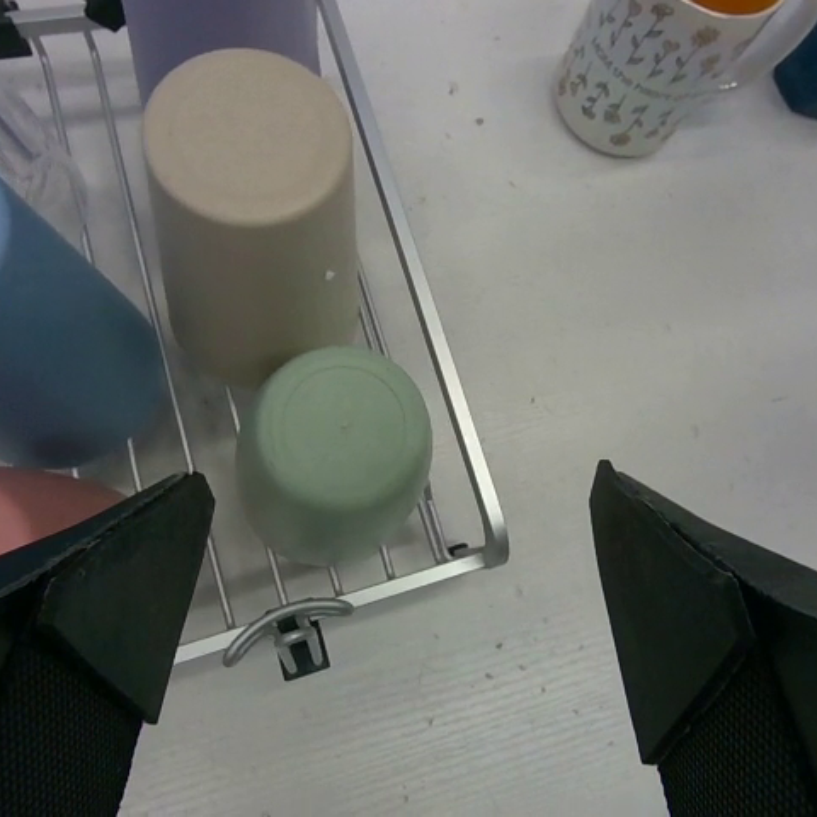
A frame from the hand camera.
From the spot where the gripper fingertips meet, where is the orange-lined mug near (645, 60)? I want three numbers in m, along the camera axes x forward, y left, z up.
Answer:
[0.199, -0.122, 0.211]
